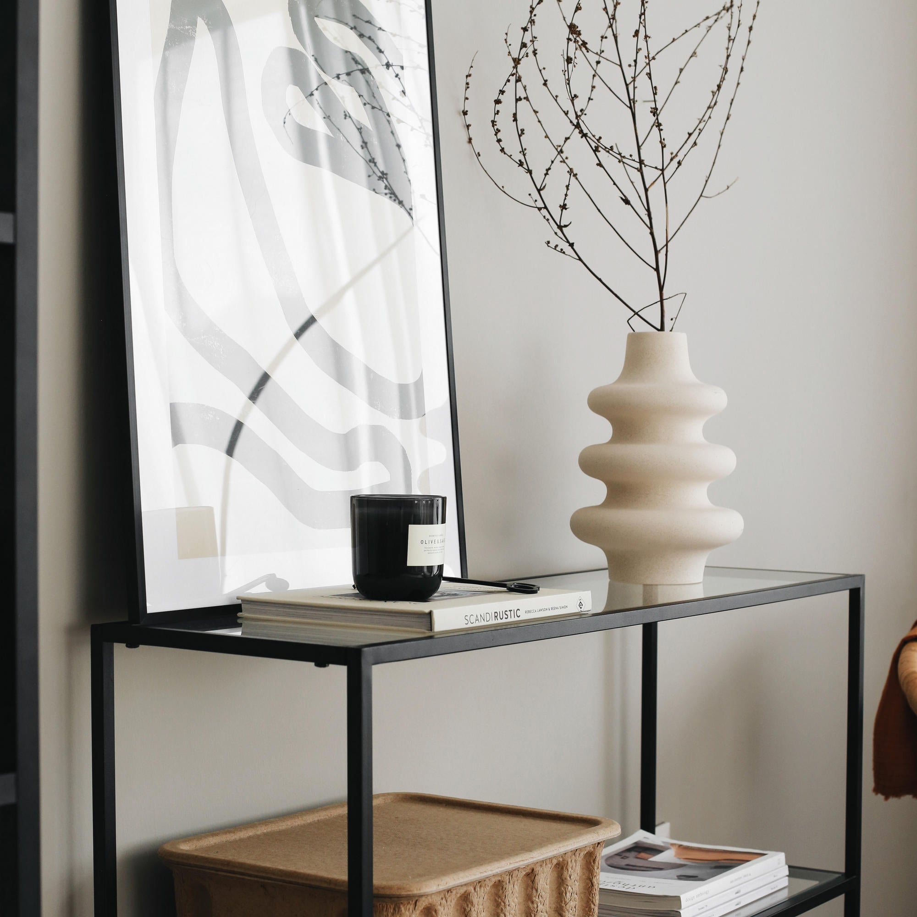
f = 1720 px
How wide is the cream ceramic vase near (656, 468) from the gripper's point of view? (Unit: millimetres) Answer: The cream ceramic vase near (656, 468) is roughly 153 millimetres across.
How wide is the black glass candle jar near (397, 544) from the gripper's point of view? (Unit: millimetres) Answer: The black glass candle jar near (397, 544) is roughly 78 millimetres across.
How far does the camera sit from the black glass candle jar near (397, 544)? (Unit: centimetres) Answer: The depth of the black glass candle jar near (397, 544) is 142.3 centimetres.
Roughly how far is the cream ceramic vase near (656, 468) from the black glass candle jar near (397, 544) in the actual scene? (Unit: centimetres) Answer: The estimated distance from the black glass candle jar near (397, 544) to the cream ceramic vase near (656, 468) is 36.7 centimetres.
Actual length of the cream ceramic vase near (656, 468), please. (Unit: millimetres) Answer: In the real world, the longest dimension of the cream ceramic vase near (656, 468) is about 251 millimetres.
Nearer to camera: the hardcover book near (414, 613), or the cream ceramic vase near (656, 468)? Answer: Depth-wise, of the hardcover book near (414, 613) and the cream ceramic vase near (656, 468), the nearer is the hardcover book.
